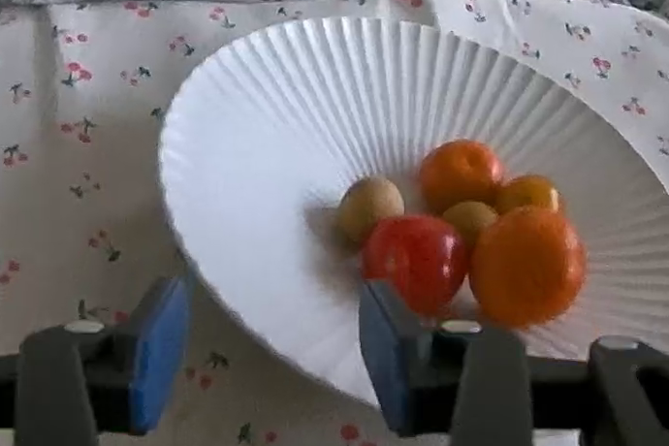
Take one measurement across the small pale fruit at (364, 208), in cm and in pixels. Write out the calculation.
Physical span ~ 2.7 cm
Edge pixels: (339, 228), (395, 185)
Span in the image = sqrt((395 - 339)**2 + (228 - 185)**2) = 71 px
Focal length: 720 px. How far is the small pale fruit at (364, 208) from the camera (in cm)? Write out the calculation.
Distance = focal length * physical span / span in the image = 720 * 2.7 / 71 = 27.4 cm
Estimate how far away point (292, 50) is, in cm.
31.5
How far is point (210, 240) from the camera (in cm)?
22.3
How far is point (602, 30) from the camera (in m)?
0.434
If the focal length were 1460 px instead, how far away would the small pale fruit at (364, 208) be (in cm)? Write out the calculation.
Distance = focal length * physical span / span in the image = 1460 * 2.7 / 71 = 55.5 cm
